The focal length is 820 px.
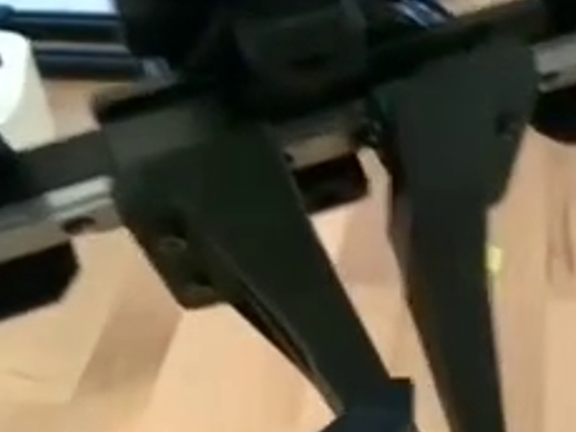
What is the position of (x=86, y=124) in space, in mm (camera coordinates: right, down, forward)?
(-157, -72, 704)

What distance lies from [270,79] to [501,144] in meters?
0.05

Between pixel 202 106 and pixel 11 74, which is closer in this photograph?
pixel 202 106

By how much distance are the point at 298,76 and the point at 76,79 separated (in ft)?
2.02

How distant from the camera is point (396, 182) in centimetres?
16.3

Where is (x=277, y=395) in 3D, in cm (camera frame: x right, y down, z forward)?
(-0.5, 10.8, 49.2)

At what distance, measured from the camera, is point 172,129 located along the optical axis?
0.16 m

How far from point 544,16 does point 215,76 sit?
7.2 cm

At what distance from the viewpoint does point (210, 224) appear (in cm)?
15.4

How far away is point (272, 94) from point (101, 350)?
401 millimetres

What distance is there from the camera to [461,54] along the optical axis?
16.8 cm

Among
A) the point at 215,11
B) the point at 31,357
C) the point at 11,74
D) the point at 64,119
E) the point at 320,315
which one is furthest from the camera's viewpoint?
the point at 64,119

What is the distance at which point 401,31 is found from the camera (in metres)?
0.17

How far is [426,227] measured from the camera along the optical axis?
0.15m

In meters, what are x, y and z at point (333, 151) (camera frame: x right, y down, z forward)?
(0.011, -0.014, 0.185)

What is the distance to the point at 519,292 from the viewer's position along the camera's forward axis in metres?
0.52

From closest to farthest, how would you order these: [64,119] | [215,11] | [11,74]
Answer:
[215,11], [11,74], [64,119]

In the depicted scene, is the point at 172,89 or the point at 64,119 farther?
the point at 64,119

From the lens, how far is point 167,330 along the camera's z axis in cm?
54.2

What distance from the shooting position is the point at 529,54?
16.4cm

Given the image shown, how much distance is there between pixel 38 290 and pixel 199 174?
6.5 cm

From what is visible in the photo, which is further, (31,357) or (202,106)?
(31,357)

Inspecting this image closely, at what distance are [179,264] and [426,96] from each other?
0.199 ft
